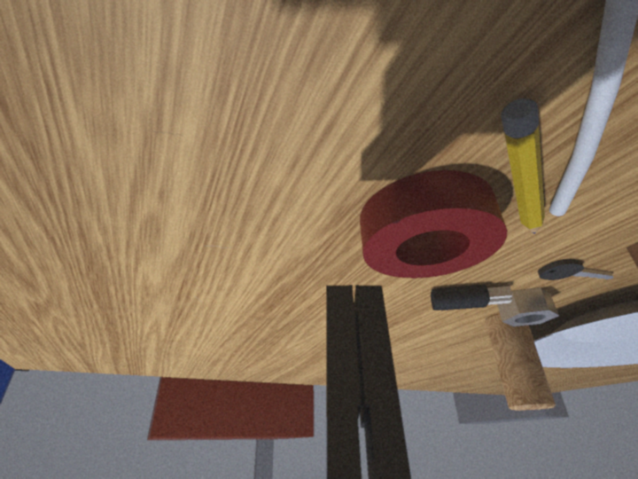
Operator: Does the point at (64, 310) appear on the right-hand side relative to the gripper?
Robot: no
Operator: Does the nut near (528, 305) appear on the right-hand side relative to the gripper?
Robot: yes
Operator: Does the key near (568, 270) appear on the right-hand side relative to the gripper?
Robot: yes
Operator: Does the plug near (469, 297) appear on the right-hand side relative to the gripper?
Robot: yes
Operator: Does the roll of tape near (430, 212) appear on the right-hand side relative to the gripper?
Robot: yes
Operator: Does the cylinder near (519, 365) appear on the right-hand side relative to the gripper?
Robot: yes
